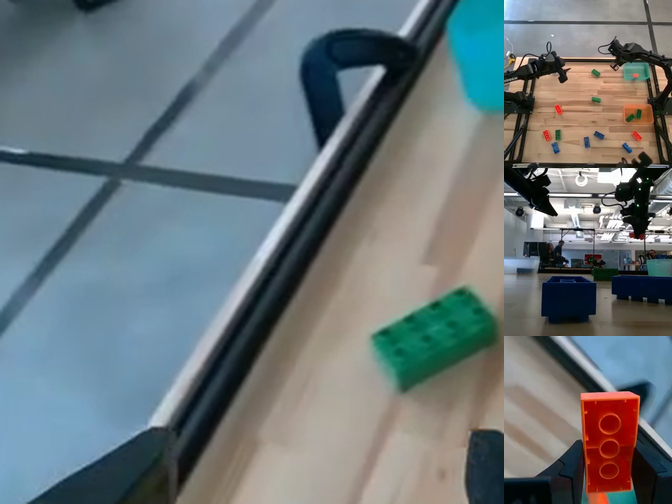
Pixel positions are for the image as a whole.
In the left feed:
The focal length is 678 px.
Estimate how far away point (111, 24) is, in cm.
308.4
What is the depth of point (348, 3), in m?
2.619
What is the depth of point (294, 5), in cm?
272.4
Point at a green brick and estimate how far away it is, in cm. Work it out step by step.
Location: (434, 338)
Opposite edges: (381, 365), (490, 308)
Apparent size = √((490 - 381)² + (365 - 308)²) = 123 px
True size ≈ 6.8 cm
Depth = focal length · true size / apparent size = 678 · 6.8 / 123 = 37.5 cm
